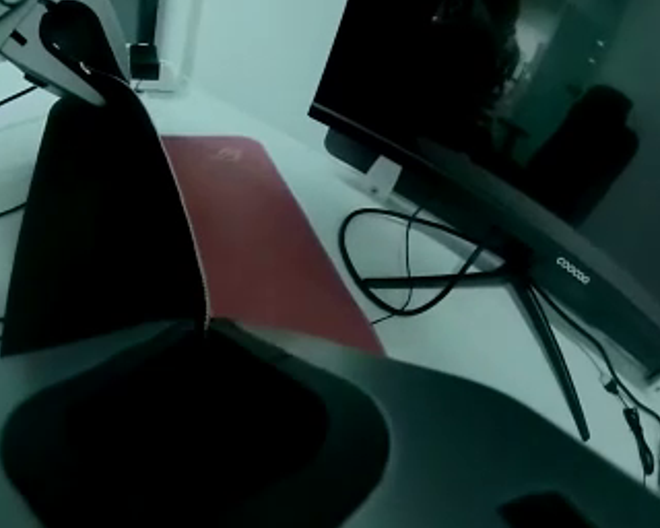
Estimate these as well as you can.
[INFO] the spot at (5, 128) vs the spot at (91, 67) depth delta (inches): 2.5
[INFO] distance from camera to the spot at (260, 15) (inches): 16.3
[INFO] estimated depth of the spot at (460, 260) (inches): 17.2
[INFO] camera-nearest of the spot at (467, 355) and the spot at (256, 145): spot at (467, 355)
